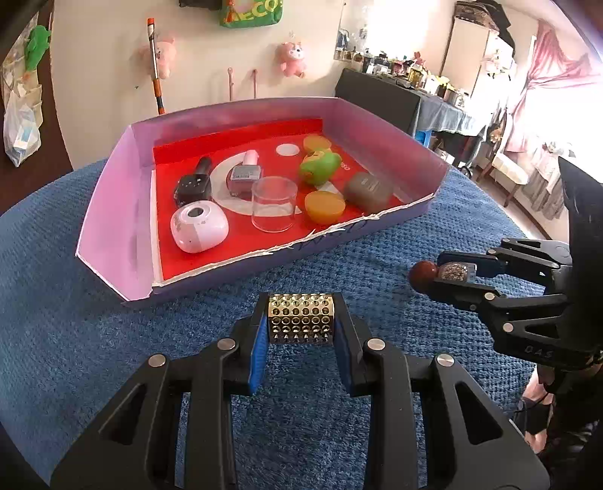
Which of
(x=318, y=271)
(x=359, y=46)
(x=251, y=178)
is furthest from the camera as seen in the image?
(x=359, y=46)

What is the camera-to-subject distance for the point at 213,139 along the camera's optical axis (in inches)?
10.57

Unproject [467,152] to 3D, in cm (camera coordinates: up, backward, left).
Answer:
(78.9, -158.3, -150.6)

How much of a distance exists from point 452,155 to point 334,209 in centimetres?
216.9

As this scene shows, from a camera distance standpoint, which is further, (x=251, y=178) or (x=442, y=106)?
(x=442, y=106)

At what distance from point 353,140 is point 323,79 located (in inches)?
52.06

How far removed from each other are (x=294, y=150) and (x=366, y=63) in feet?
4.74

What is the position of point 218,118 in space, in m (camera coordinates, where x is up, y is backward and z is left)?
(0.158, -0.259, 0.105)

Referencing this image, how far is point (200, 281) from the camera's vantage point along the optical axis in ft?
0.42

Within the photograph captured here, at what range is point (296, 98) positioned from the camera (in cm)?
29.0

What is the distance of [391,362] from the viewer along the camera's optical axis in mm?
65

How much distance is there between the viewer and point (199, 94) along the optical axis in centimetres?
99.9

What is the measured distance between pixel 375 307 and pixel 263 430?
11.4 centimetres

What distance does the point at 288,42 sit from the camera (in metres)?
0.98

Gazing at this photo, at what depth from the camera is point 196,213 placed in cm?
16.7

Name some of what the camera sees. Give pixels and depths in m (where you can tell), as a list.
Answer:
- black gadget [193,185]: 0.202 m
- blue cloth [112,339]: 0.113 m
- purple box [109,210]: 0.134 m
- pink polish bottle [245,173]: 0.220 m
- clear cup [273,203]
- green toy [319,167]: 0.232 m

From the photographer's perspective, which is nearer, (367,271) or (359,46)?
(367,271)

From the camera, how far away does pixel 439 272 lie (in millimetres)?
148
